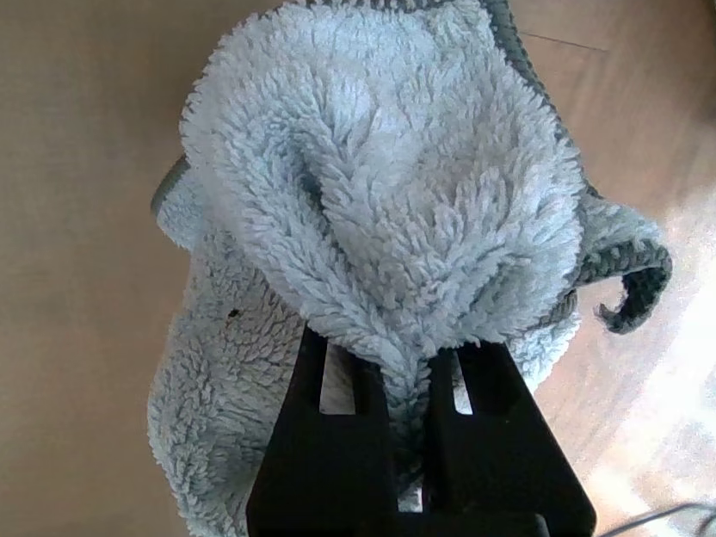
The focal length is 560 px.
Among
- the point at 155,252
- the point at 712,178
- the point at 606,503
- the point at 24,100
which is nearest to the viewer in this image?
the point at 24,100

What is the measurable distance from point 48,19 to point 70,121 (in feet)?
0.126

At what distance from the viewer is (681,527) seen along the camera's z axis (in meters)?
0.783

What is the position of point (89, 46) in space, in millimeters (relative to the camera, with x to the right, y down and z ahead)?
(-104, -86, 215)

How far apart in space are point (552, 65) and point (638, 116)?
0.085m

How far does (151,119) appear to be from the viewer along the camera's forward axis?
23.7cm

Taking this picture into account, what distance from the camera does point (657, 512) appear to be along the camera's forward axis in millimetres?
718

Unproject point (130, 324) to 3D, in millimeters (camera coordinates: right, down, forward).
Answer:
(-115, 28, 279)

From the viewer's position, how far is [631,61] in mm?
339

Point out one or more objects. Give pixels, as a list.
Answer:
- cloth [384, 178]

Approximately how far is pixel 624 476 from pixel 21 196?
646mm

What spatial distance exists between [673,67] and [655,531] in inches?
25.59

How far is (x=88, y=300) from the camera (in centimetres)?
26.4

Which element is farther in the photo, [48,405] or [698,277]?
[698,277]

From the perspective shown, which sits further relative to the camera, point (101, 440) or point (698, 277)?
point (698, 277)

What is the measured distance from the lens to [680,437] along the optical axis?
629mm

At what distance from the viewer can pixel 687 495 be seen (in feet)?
2.383

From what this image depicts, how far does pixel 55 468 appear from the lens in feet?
0.993
